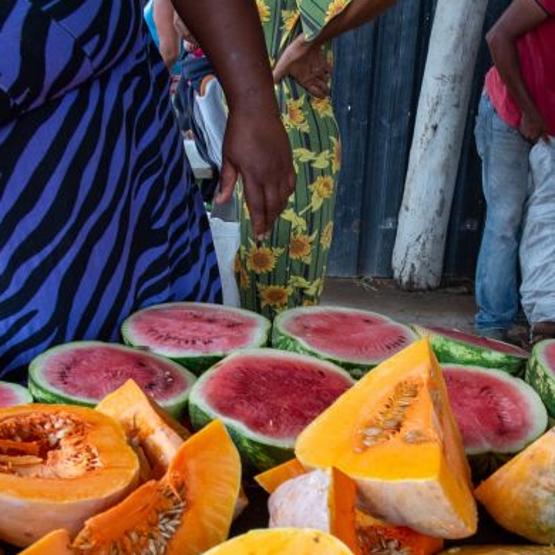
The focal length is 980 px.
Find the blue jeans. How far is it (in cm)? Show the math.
Pixel: (500, 217)
Opposite edges: (488, 100), (497, 330)
Apparent size = sqrt((497 - 488)**2 + (330 - 100)**2) = 230 px
True size ~ 76.3 cm
Depth = focal length * true size / apparent size = 980 * 76.3 / 230 = 325.1 cm
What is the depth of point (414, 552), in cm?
100.7
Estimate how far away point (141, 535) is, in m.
0.967
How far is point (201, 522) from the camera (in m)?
0.981
